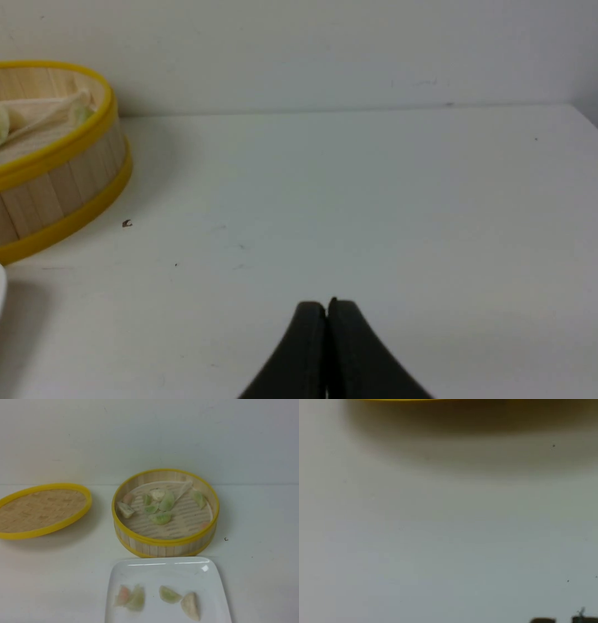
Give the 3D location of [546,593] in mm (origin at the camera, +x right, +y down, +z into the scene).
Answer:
(48, 41, 293)

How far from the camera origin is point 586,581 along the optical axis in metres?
0.295

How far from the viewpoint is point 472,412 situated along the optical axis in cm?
42.5

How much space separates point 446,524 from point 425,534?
0.043 ft

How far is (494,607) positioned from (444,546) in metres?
0.052

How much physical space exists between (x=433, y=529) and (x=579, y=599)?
0.094 meters

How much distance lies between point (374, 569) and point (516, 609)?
0.079 m

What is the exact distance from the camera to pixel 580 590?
29.1cm

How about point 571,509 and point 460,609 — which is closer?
point 460,609

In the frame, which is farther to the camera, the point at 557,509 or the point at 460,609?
the point at 557,509

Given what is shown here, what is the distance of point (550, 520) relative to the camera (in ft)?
1.090

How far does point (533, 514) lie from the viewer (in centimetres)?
33.8

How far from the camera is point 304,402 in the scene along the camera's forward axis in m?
0.460

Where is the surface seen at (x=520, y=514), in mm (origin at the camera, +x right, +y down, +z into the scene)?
(40, 2, 339)

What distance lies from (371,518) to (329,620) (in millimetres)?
72

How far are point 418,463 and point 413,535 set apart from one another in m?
0.066

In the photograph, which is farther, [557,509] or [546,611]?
[557,509]

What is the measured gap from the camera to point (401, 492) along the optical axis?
1.206 ft

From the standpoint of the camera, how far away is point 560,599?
0.289 meters

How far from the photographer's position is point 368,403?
44.9cm

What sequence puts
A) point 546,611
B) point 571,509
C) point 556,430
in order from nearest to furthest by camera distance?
point 546,611, point 571,509, point 556,430

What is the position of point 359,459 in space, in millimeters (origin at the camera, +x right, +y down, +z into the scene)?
(-56, -33, 399)

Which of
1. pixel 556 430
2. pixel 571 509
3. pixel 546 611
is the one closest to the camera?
pixel 546 611
